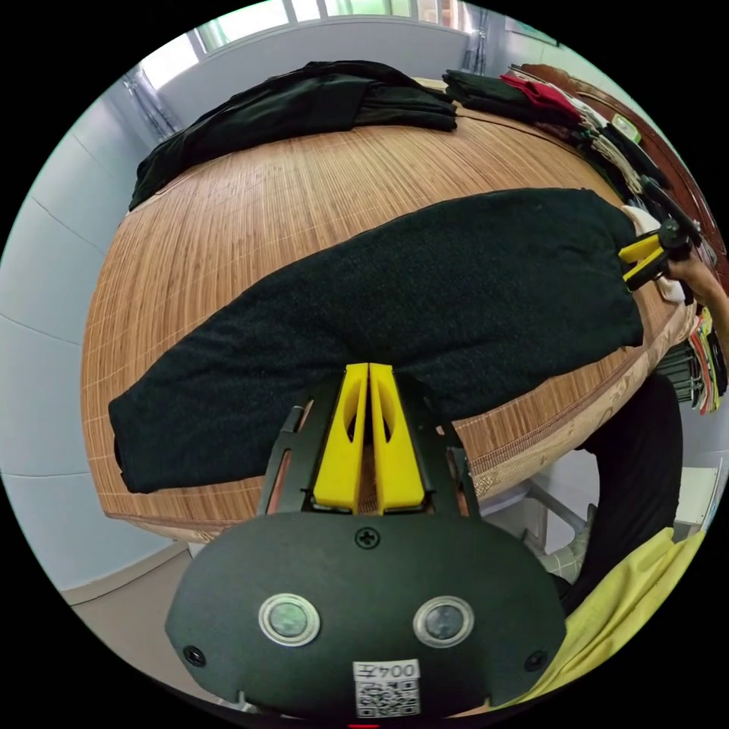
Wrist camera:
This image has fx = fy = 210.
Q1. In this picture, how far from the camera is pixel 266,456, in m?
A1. Approximately 0.210 metres.

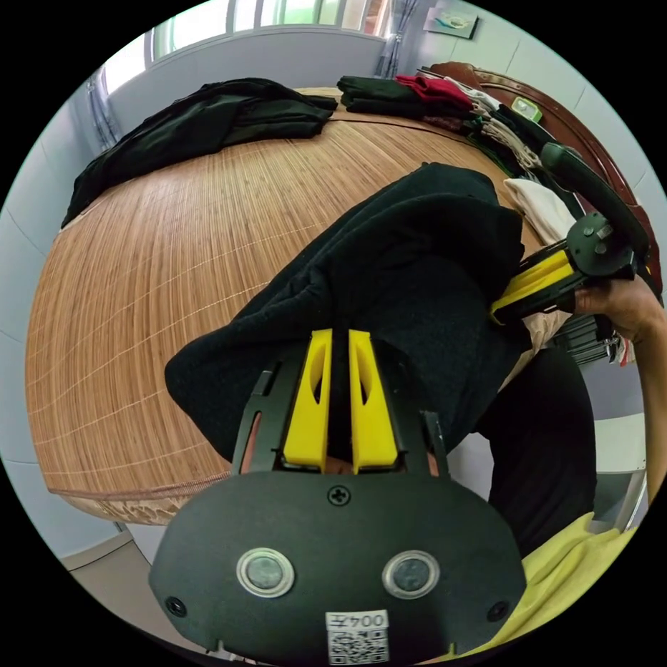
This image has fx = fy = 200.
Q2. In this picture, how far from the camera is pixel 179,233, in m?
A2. Approximately 0.286 metres.

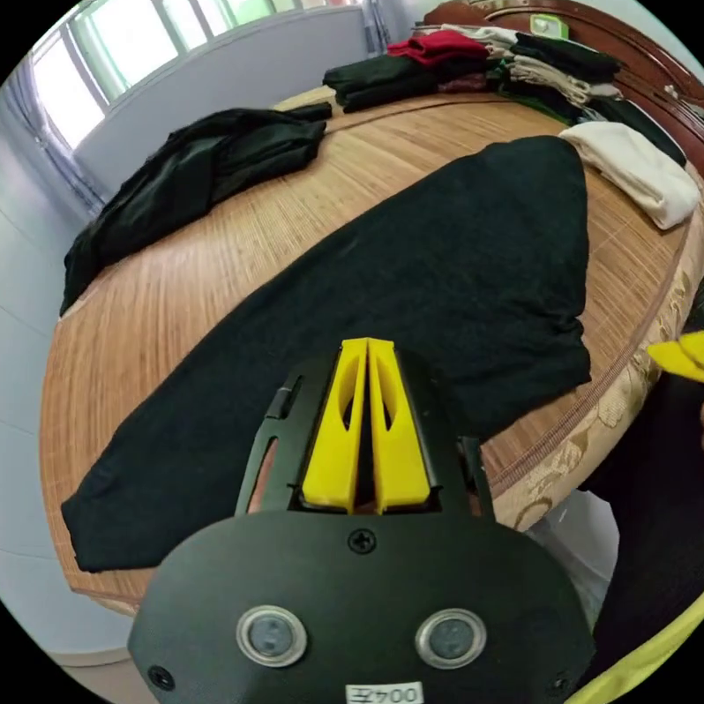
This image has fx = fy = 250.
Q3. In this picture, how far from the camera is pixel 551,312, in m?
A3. Approximately 0.203 metres.

